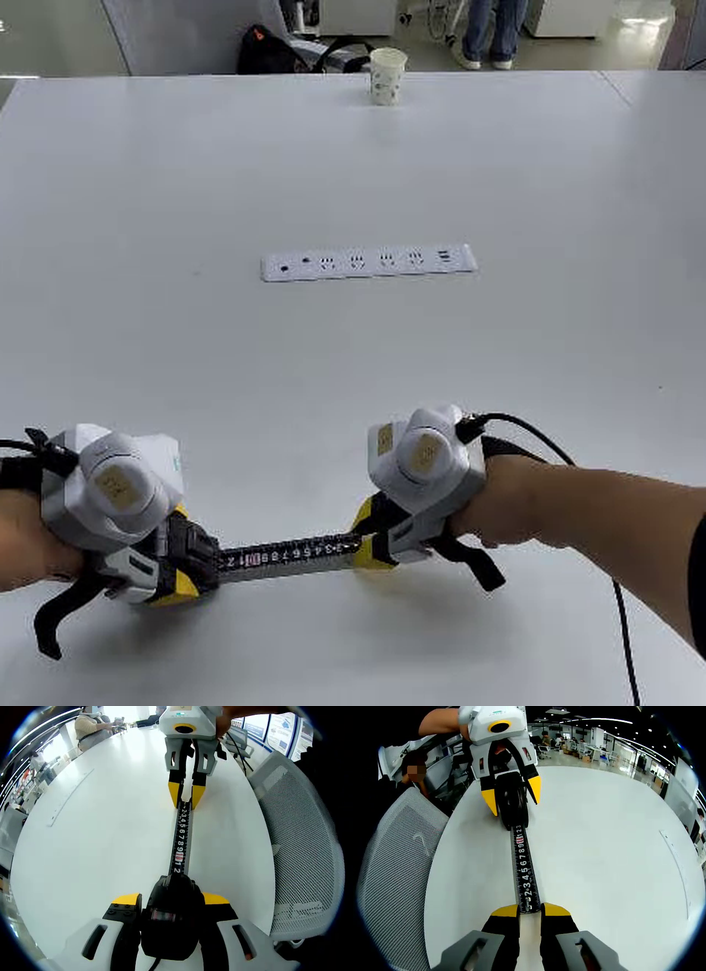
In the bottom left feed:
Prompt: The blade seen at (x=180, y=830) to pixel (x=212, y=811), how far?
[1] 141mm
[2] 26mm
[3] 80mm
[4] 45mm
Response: 3

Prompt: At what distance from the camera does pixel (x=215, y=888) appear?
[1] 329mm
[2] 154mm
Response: 2

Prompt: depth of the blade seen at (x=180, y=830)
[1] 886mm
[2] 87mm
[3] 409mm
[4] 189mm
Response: 4

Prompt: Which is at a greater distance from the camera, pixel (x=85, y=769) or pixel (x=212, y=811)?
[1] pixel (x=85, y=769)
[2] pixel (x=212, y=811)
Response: 1

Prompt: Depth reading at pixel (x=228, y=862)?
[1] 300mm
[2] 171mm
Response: 2

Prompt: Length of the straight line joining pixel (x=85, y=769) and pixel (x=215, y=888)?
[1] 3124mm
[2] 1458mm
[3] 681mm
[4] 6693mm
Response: 3

